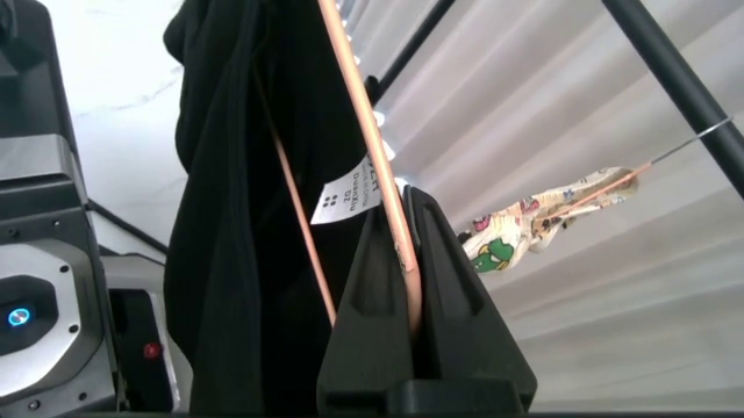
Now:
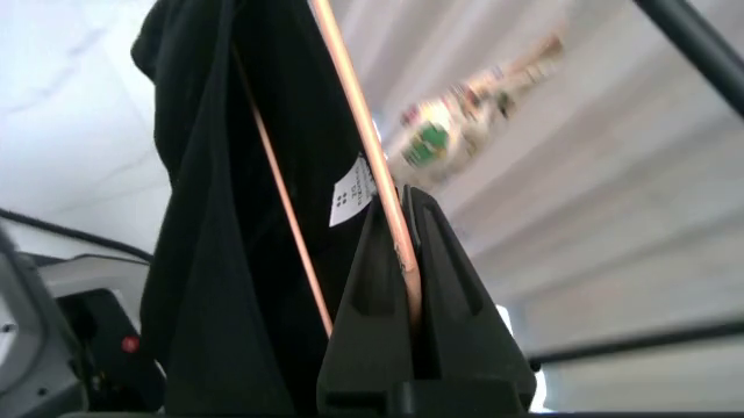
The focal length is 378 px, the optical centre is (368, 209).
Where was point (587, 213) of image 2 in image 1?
[630, 339]
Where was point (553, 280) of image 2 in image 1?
[579, 400]
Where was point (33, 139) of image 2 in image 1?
[125, 137]
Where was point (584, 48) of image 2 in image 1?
[655, 174]
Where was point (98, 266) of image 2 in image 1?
[142, 266]
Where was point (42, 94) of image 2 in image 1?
[145, 101]
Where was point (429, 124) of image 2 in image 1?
[497, 237]
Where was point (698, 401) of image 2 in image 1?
out of view
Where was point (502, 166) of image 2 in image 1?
[547, 266]
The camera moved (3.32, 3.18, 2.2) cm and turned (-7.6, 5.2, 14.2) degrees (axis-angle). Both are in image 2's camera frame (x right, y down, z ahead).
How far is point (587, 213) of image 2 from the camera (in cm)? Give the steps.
Match in image 1: (630, 339)
Lens distortion: small
Corrected for the turn = (630, 339) rotated by (7.6, -5.2, -14.2) degrees = (592, 222)
Disparity in y = 222 - 213 = 9 px, too small to triangulate
Depth by eye ≈ 113.9 cm
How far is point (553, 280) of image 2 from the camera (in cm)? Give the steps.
Match in image 1: (579, 400)
Lens distortion: small
Corrected for the turn = (579, 400) rotated by (7.6, -5.2, -14.2) degrees = (558, 287)
Disparity in y = 287 - 280 = 7 px, too small to triangulate
Depth by eye ≈ 132.5 cm
